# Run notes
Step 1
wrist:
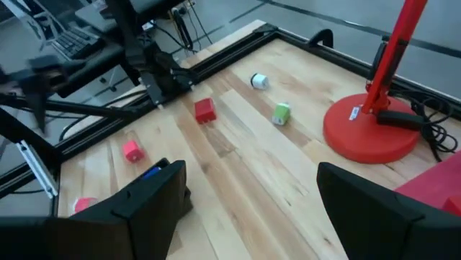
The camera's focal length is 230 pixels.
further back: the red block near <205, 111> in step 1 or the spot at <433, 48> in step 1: the spot at <433, 48> in step 1
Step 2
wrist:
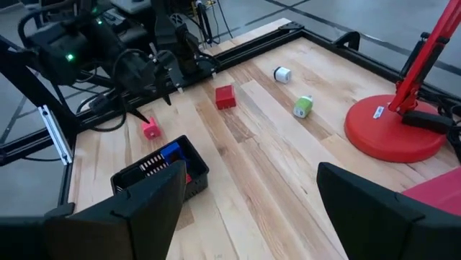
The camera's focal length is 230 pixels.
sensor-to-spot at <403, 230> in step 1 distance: 5.9cm
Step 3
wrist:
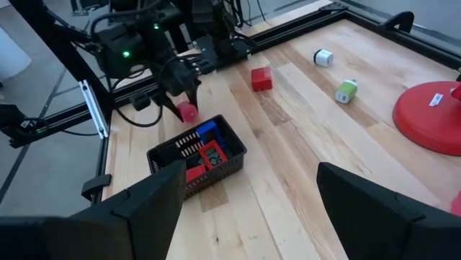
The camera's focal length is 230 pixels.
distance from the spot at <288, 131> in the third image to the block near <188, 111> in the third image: 21.7cm
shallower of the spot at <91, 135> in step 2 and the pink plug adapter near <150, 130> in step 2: the pink plug adapter near <150, 130> in step 2
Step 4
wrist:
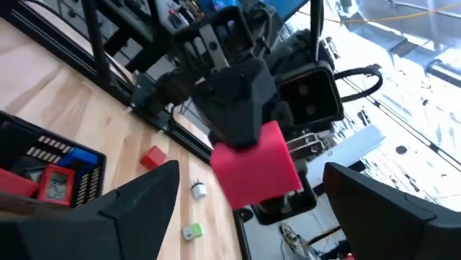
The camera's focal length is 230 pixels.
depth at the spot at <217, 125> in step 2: 53.5cm
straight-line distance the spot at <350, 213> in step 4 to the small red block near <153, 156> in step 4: 51.0cm
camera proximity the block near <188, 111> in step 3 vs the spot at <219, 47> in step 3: the block near <188, 111> in step 3
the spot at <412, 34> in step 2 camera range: 225.4cm
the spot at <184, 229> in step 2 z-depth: 37.5cm
